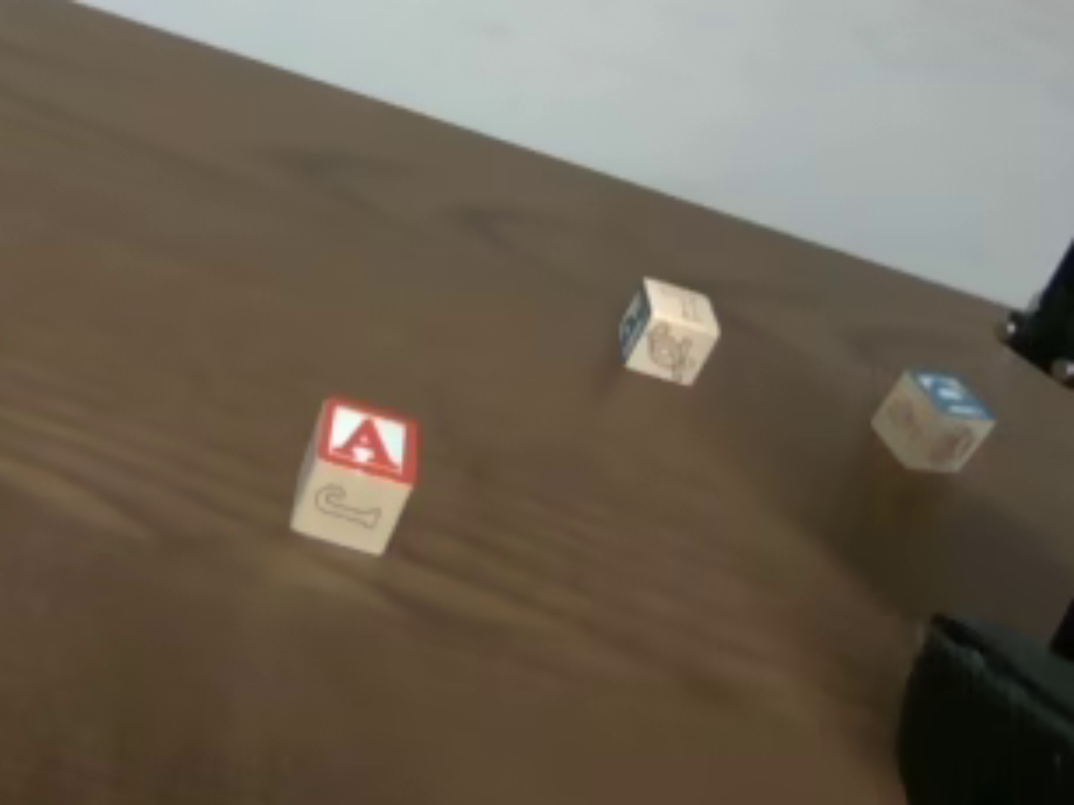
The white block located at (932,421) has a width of 0.041 m.
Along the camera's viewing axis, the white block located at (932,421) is 0.464 m out.
